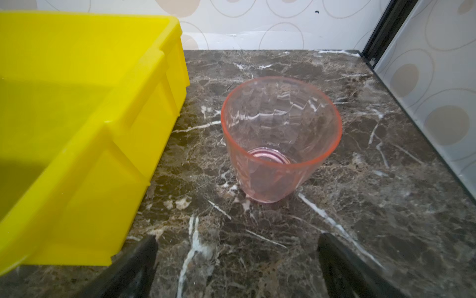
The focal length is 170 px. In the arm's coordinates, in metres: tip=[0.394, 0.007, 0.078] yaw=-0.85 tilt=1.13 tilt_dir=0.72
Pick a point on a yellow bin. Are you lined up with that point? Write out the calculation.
Yellow bin: at (95, 81)
Where the gripper would land if lowered vertically: (237, 258)
Offset right in the image ≈ -0.228 m
Offset up in the image ≈ 0.230 m
Image right, in the arm's axes = (cos(yaw), sin(yaw)) = (cos(-0.85), sin(-0.85)) = (0.660, -0.751)
Image up, in the arm's axes = (-sin(yaw), cos(yaw)) = (0.751, 0.660)
Move = offset right × image right + offset up × image up = -0.228 × (0.660, -0.751) + 0.230 × (0.751, 0.660) = (0.022, 0.323) m
New position = tip + move = (0.394, 0.007) + (0.022, 0.323) = (0.416, 0.330) m
Length of the move = √(0.022² + 0.323²) = 0.324 m
Lined up (within 0.02 m)? 0.324 ≥ 0.02, so no
